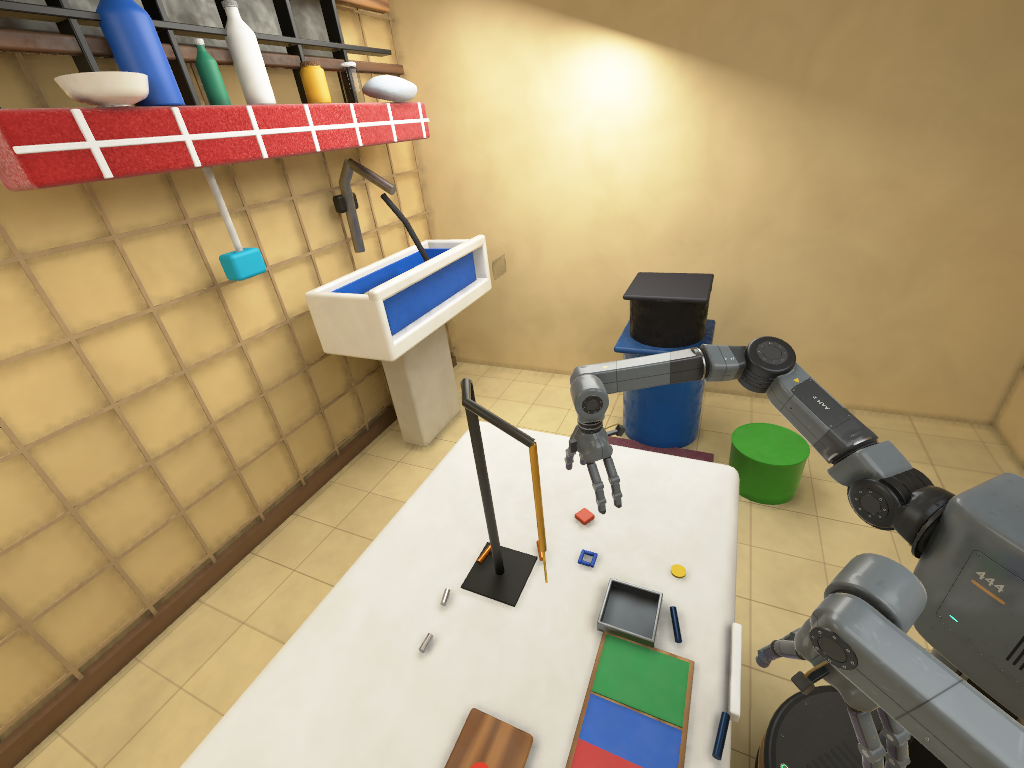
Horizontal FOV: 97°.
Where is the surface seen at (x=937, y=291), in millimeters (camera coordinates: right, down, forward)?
(2372, -516, 2516)

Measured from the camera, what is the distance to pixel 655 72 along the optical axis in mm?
2553

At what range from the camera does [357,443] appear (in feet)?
10.254

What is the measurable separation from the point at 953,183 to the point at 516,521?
2.785 meters

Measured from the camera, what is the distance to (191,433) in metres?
2.168

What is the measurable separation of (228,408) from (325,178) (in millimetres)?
1441

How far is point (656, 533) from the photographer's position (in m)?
1.288

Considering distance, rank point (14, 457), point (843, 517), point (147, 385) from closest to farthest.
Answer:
point (14, 457)
point (147, 385)
point (843, 517)

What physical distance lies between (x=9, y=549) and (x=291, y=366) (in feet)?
4.380

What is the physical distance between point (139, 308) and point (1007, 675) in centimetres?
276.4

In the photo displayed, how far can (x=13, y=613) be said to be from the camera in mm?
1640

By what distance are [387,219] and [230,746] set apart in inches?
117.80

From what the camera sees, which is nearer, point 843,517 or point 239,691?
point 239,691

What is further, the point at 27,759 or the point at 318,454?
the point at 318,454

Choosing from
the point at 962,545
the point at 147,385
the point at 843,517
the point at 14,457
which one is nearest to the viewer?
the point at 962,545

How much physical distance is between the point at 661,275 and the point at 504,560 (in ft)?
6.734

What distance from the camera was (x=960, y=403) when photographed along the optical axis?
273.6cm

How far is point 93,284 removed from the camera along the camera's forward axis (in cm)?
176.4

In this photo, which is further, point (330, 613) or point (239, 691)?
point (239, 691)

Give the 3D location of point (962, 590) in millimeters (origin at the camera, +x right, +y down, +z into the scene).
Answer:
(748, 343, 750)

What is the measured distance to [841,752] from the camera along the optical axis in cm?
125.9

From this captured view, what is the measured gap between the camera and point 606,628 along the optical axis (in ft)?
3.423

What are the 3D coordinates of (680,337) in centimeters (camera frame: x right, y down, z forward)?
(92.9, -25.6, 248.8)
